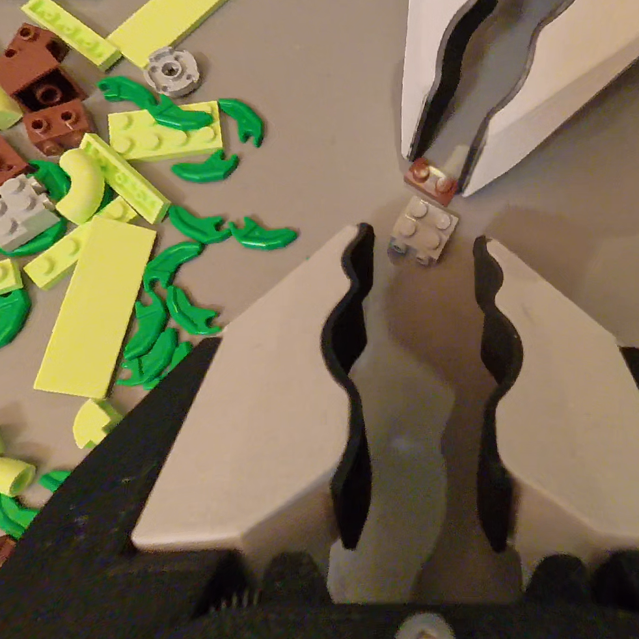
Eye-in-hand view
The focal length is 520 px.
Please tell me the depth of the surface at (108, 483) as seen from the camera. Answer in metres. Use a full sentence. The z-distance from the camera to the surface at (108, 483) is 0.079 m.
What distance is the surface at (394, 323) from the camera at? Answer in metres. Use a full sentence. Relative to the camera, the surface at (394, 323) sits at a depth of 0.152 m.
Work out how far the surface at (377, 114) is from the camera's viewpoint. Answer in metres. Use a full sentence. Seen from the camera, the surface at (377, 114) lies at a depth of 0.166 m.
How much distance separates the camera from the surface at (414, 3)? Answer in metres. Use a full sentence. The surface at (414, 3) appears at a camera distance of 0.131 m.
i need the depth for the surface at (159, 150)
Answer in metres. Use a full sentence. The surface at (159, 150) is at a depth of 0.168 m.
